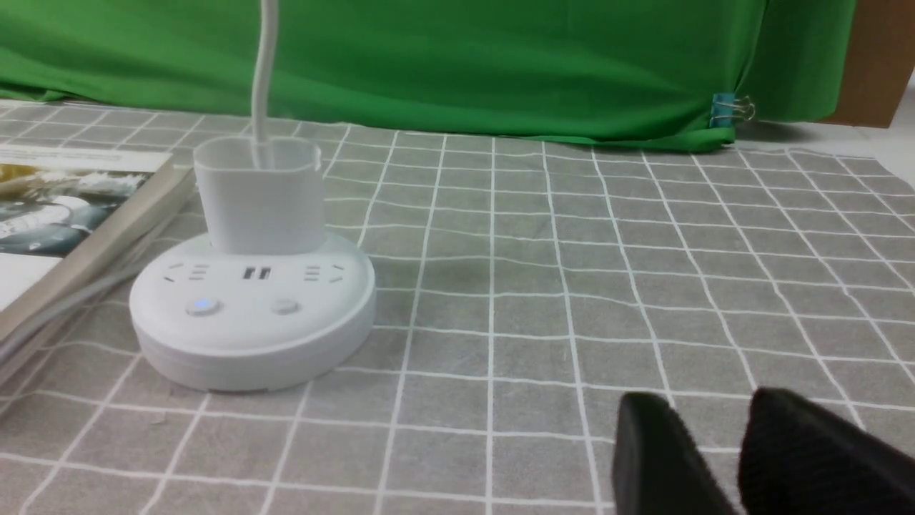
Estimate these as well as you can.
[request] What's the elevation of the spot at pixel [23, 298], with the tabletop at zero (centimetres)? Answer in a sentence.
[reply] Its height is 3.4 cm.
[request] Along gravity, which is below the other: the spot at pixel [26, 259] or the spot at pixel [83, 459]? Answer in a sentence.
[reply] It's the spot at pixel [83, 459].
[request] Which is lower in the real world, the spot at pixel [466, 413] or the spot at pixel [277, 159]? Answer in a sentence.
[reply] The spot at pixel [466, 413] is lower.
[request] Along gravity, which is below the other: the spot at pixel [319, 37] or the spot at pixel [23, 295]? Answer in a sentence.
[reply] It's the spot at pixel [23, 295].
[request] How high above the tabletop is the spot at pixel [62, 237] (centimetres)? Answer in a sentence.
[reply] It's 3.7 cm up.
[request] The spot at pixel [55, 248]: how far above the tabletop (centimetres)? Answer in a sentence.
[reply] Its height is 3.7 cm.
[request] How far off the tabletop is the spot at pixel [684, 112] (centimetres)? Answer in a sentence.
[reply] Its height is 3.9 cm.
